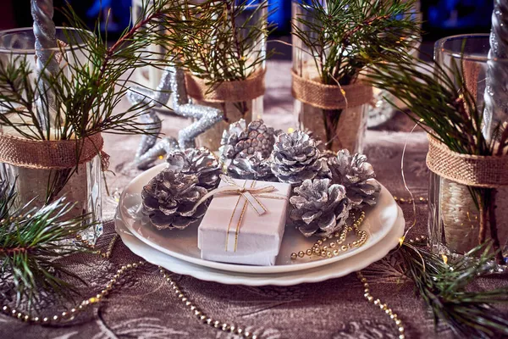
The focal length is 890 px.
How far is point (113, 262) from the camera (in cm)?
81.2
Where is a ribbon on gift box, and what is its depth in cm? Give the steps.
Pixel: (240, 205)
Endpoints: (225, 249), (256, 181)
Apparent span = √((256 − 225)² + (249 − 181)²) = 75 px
True span ≈ 6.7 cm
Distance from the camera = focal length × true span / apparent span = 890 × 6.7 / 75 = 79.5 cm
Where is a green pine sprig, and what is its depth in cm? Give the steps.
Pixel: (445, 119)
Endpoints: (405, 57), (501, 262)
Apparent span = √((501 − 405)² + (262 − 57)²) = 226 px
True span ≈ 18.8 cm
Distance from the camera = focal length × true span / apparent span = 890 × 18.8 / 226 = 74.0 cm
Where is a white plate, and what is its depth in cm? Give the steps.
Pixel: (265, 279)
Endpoints: (135, 253), (397, 243)
Apparent span = √((397 − 135)² + (253 − 243)²) = 262 px
True span ≈ 22.5 cm
Distance from the camera = focal length × true span / apparent span = 890 × 22.5 / 262 = 76.4 cm
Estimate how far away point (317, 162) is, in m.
0.85
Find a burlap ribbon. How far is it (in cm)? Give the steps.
Pixel: (330, 93)
Endpoints: (291, 89), (372, 98)
Apparent span = √((372 − 291)² + (98 − 89)²) = 81 px
True span ≈ 9.0 cm
Distance from the camera = focal length × true span / apparent span = 890 × 9.0 / 81 = 98.9 cm
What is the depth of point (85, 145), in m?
0.81
